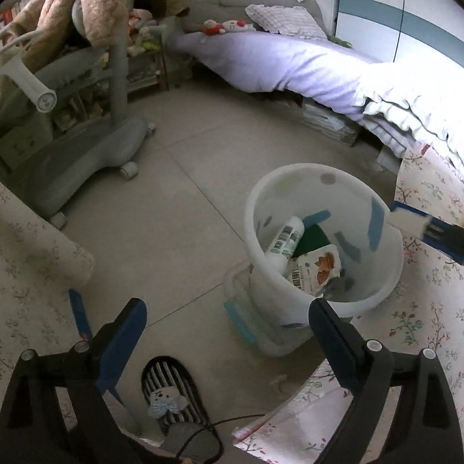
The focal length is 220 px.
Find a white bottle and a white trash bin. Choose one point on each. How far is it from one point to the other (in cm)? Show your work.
White bottle: at (280, 252), depth: about 28.6 cm
White trash bin: at (303, 190), depth: about 28.5 cm
Gap across the image: about 9.1 cm
Depth gap = 28.6 - 28.5 = 0.1 cm
Straight-line distance = sqrt(gap across the image^2 + depth gap^2) = sqrt(9.1^2 + 0.1^2) = 9.1 cm
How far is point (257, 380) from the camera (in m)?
0.385
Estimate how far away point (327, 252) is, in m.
0.277
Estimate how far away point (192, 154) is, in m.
0.767
